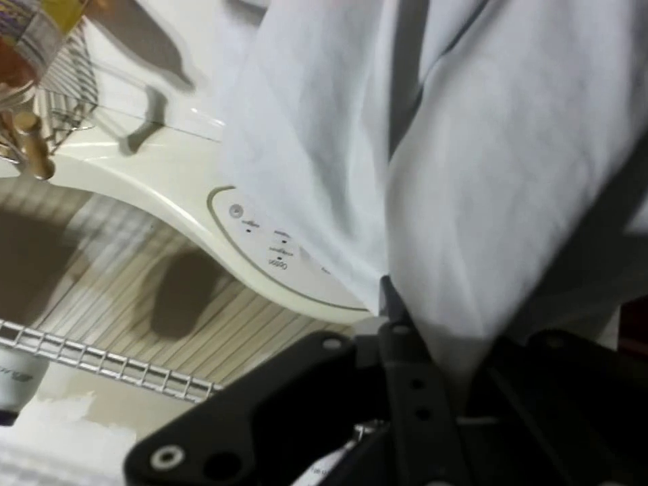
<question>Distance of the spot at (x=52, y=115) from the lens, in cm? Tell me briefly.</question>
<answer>64.6 cm, roughly.</answer>
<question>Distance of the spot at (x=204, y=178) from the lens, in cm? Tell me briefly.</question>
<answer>64.7 cm, roughly.</answer>
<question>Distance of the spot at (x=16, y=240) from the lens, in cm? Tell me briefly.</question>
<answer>95.3 cm, roughly.</answer>
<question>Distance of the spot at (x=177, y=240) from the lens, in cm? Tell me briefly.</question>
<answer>97.9 cm, roughly.</answer>
